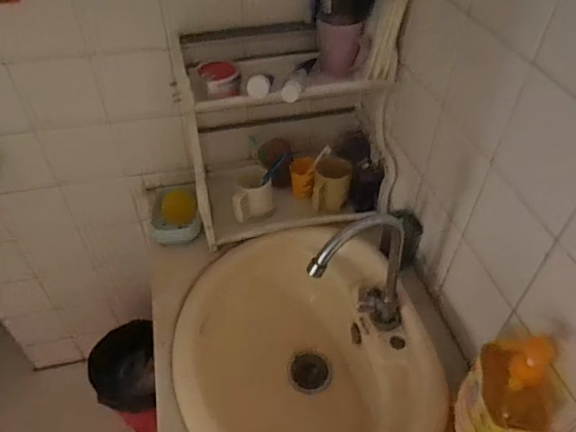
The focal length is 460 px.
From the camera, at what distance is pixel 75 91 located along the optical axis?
0.923 m

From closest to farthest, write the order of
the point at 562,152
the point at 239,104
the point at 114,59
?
the point at 562,152 → the point at 239,104 → the point at 114,59

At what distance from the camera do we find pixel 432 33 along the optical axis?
29.28 inches

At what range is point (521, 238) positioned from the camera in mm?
610

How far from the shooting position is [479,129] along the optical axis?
0.666m

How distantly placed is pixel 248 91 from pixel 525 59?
42.0 centimetres

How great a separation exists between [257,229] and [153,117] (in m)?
0.330

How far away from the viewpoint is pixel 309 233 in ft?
3.263

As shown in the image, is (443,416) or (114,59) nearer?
(443,416)

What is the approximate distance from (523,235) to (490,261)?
3.54 inches

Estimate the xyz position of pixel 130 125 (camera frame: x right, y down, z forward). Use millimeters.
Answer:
(-341, -195, 1004)

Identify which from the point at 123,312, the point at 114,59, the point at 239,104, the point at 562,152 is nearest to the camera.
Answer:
the point at 562,152

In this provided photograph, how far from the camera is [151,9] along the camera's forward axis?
33.19 inches

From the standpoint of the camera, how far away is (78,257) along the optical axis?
1211mm

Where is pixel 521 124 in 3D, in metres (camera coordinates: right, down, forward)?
(0.291, -0.114, 0.578)

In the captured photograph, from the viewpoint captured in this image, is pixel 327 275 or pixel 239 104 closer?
pixel 239 104

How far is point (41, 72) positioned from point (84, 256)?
50.9 centimetres

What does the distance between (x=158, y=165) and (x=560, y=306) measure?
0.842m

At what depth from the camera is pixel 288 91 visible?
80.4 cm

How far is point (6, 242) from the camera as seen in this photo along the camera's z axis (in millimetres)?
1095

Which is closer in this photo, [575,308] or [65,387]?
[575,308]

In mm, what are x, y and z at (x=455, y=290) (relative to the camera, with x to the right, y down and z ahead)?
(288, 127, 795)

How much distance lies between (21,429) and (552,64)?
152.8 cm
